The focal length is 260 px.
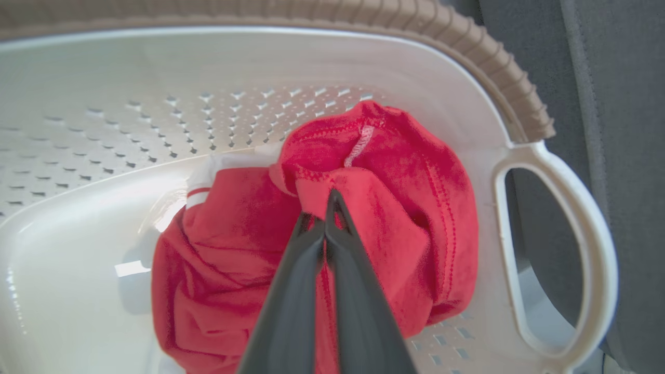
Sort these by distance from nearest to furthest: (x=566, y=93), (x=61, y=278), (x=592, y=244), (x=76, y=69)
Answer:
(x=76, y=69) < (x=592, y=244) < (x=61, y=278) < (x=566, y=93)

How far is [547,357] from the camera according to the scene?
11.9cm

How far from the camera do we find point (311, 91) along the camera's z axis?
0.380 feet

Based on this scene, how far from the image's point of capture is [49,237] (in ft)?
0.52

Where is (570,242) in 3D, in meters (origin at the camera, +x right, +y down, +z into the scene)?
(0.223, 0.059, 0.230)

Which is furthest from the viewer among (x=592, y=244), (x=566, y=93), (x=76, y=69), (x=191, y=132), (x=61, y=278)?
(x=566, y=93)

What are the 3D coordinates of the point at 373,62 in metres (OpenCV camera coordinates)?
(0.016, -0.046, 0.098)

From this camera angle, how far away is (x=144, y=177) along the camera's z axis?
0.547 ft

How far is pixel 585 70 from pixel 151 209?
342 millimetres

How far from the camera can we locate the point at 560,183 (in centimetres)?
9.9

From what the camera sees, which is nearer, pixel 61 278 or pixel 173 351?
pixel 173 351

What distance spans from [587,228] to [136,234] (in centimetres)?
25.5

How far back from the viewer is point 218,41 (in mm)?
73

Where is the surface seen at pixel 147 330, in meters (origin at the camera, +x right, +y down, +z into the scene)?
(-0.136, 0.112, 0.181)

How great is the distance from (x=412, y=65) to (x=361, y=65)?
20 mm

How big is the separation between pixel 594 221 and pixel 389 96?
0.10 meters

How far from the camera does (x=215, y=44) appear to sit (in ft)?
0.24

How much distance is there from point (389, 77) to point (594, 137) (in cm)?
20.0

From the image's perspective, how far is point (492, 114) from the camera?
4.27 inches

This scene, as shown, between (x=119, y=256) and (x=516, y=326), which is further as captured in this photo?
(x=119, y=256)

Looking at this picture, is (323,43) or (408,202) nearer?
(323,43)

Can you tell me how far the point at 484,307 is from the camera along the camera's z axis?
0.474ft

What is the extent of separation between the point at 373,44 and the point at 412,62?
0.77 inches
